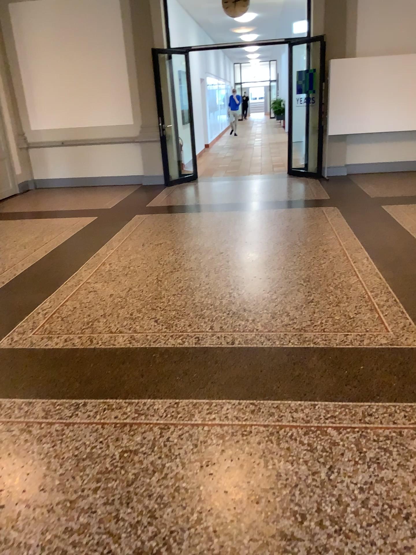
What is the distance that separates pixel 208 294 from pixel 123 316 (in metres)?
0.69

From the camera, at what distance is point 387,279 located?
3.66m

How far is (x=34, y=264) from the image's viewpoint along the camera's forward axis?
462 centimetres

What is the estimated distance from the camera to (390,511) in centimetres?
167

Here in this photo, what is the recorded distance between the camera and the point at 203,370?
8.54ft

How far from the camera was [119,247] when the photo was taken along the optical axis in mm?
4926

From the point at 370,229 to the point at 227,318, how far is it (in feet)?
7.86

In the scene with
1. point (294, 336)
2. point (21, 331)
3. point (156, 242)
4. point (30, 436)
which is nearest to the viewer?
point (30, 436)

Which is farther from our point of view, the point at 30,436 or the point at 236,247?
the point at 236,247

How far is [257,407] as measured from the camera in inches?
89.4

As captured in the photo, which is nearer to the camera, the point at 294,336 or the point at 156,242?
the point at 294,336

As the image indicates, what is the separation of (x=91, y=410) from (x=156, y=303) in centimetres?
130

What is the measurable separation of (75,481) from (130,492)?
0.81 feet

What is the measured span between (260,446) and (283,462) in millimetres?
132

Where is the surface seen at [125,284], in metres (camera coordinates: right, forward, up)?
(-0.70, 3.96, -0.11)

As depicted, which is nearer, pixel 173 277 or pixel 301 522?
pixel 301 522

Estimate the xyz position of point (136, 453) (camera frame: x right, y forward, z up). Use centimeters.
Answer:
(-31, 203, -80)

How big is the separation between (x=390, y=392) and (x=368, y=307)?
1.00m

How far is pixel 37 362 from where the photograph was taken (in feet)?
9.25

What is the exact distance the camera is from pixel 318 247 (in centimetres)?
450

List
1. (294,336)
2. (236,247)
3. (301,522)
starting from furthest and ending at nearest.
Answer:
(236,247)
(294,336)
(301,522)

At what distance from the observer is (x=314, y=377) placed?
97.8 inches

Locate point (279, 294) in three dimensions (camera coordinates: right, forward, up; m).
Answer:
(0.56, 3.55, -0.18)
